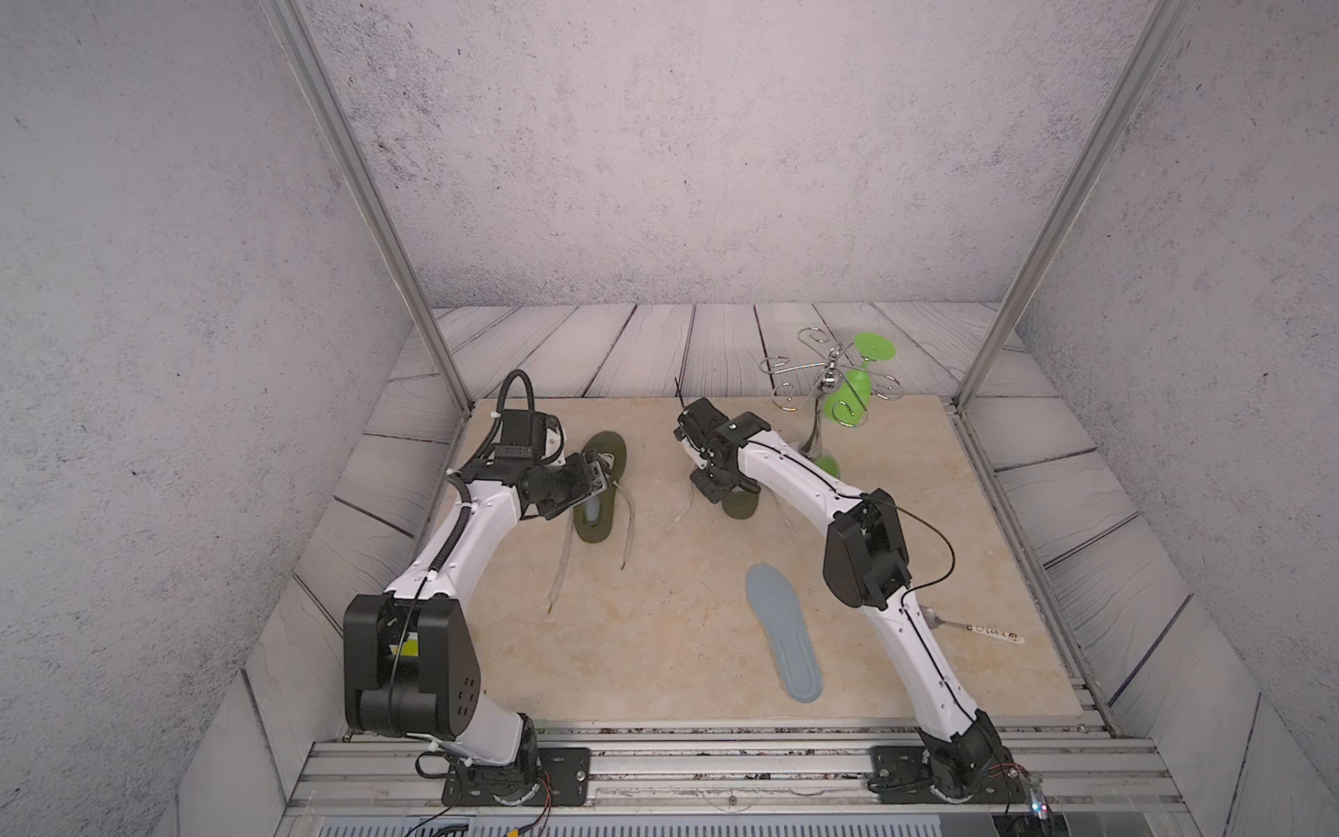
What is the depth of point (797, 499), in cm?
68.6
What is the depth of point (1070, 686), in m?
0.827
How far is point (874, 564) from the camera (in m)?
0.639
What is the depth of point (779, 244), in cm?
98.9
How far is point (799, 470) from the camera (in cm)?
68.3
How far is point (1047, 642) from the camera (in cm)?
88.0
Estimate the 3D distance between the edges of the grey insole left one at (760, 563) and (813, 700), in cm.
23.8
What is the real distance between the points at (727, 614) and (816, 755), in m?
0.244
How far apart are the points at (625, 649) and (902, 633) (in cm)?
44.7
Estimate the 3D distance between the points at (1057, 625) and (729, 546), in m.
0.593
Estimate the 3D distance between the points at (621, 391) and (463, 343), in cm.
36.1
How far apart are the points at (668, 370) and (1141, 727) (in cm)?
102.6
